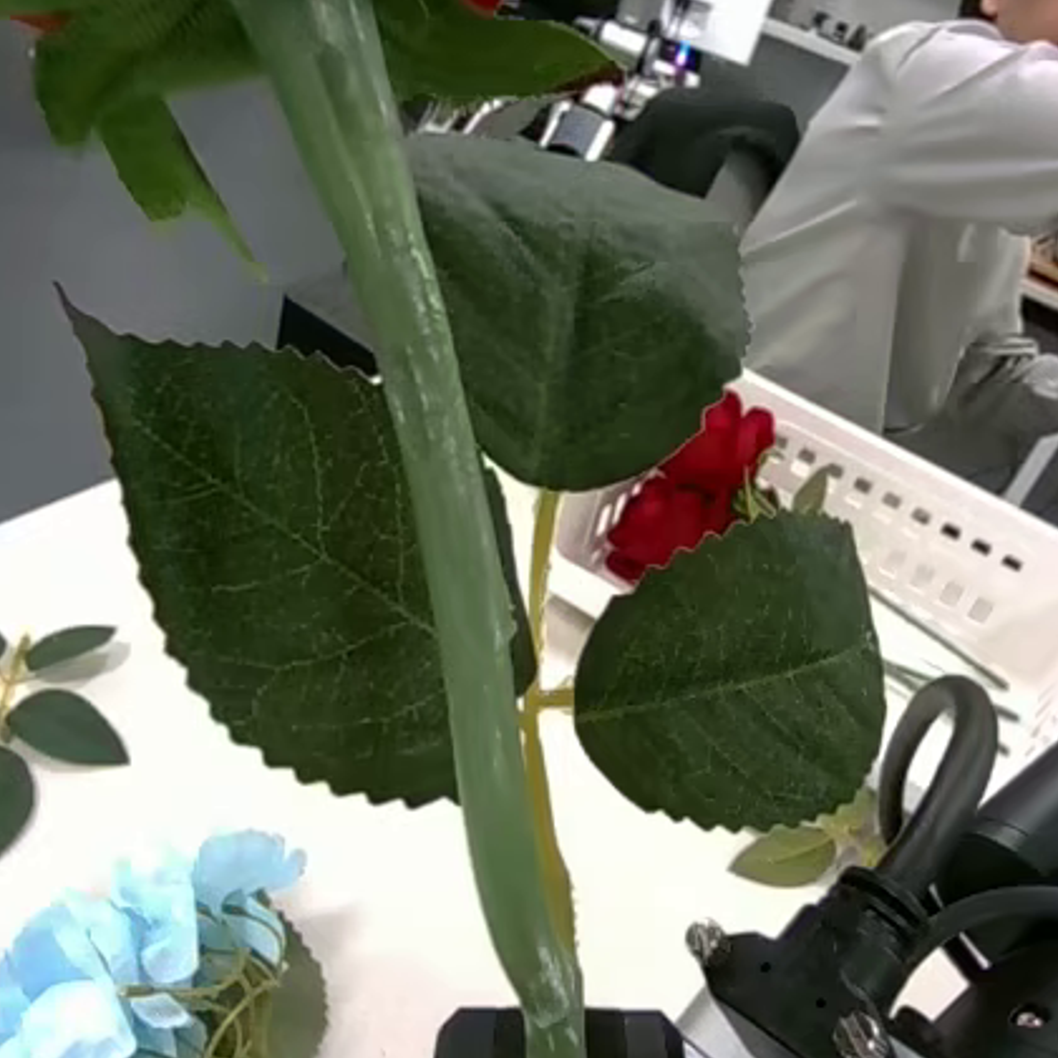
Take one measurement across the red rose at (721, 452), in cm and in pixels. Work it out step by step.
Physical size ≈ 6.8 cm
Opposite edges: (694, 487), (758, 409)
Size in pixels = √((758 - 694)² + (487 - 409)²) = 101 px
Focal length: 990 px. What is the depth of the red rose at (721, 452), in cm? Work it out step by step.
Depth = focal length × physical size / size in pixels = 990 × 6.8 / 101 = 66.7 cm
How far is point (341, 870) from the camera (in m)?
0.448
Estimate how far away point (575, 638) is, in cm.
63.5
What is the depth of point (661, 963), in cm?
45.9
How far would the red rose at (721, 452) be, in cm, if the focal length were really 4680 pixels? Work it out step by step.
Depth = focal length × physical size / size in pixels = 4680 × 6.8 / 101 = 315.1 cm
